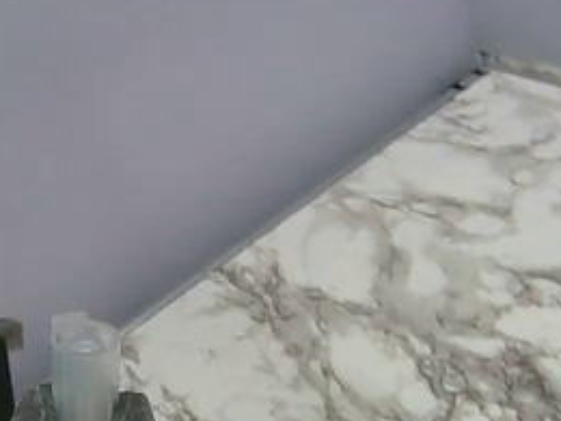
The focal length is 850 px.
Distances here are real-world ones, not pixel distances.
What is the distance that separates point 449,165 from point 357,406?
0.288 meters

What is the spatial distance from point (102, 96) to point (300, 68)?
8.42 inches

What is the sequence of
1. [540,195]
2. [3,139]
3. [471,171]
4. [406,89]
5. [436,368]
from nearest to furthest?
[436,368]
[3,139]
[540,195]
[471,171]
[406,89]

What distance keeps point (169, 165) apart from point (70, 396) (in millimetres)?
662

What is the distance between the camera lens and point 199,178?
0.812 metres

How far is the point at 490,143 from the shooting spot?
0.831 m

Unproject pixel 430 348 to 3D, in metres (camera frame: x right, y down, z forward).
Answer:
(0.110, 0.104, 0.651)

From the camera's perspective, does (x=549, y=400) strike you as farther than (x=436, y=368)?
No

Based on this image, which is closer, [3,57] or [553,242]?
[3,57]

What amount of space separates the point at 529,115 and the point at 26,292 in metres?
0.495

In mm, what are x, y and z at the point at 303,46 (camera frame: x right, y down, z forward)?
(18, -154, 839)

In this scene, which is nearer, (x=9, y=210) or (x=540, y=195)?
(x=9, y=210)

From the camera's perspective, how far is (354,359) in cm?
66.2

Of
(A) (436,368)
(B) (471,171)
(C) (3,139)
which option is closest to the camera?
(A) (436,368)

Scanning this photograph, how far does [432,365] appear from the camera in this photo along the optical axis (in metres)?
0.637

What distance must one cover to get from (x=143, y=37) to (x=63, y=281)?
0.226 metres

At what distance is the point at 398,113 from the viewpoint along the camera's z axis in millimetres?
949

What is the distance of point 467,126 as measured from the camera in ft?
2.836

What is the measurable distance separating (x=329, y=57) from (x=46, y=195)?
315 millimetres

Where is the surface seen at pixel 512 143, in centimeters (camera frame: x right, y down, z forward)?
(20.6, -5.8, 82.3)

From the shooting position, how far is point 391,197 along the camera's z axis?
808 mm

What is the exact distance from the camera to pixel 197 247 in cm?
83.7

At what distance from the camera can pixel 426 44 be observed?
3.089ft
